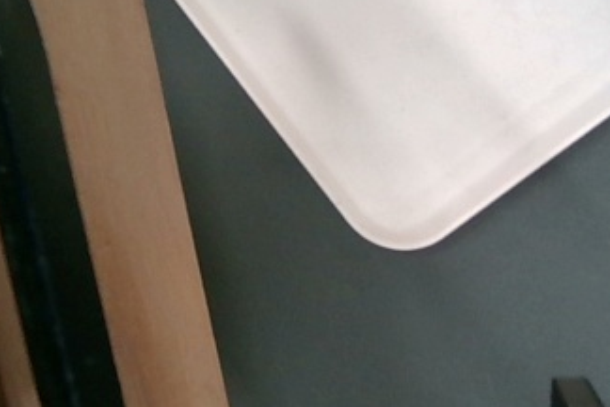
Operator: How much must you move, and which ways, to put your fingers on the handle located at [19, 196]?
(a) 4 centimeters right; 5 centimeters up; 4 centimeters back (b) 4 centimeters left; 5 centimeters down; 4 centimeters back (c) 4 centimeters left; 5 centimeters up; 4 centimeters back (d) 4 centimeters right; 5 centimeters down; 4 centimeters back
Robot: c
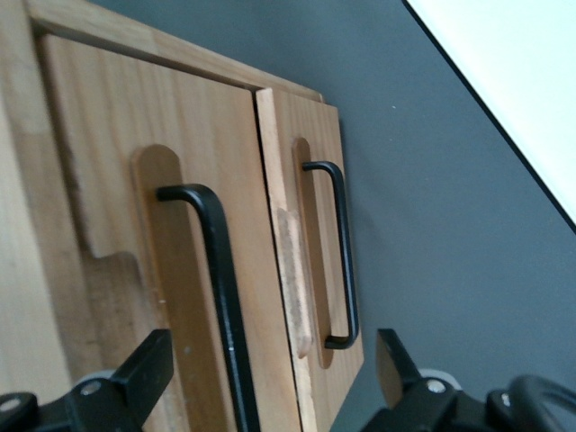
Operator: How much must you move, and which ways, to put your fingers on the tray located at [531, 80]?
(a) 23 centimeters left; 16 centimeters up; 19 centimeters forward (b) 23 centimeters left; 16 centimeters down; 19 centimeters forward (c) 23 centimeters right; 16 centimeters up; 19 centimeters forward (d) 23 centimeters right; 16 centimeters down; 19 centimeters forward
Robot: c
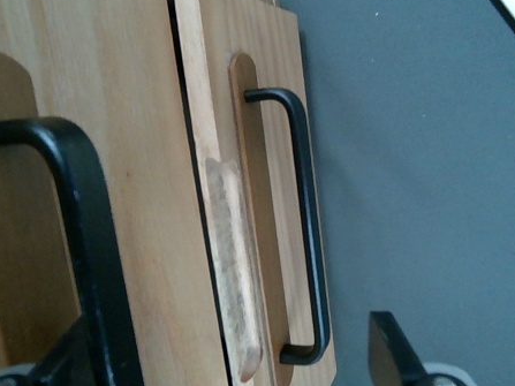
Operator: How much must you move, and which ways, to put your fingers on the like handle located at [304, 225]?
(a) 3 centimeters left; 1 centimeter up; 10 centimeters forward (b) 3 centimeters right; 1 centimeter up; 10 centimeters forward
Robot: b
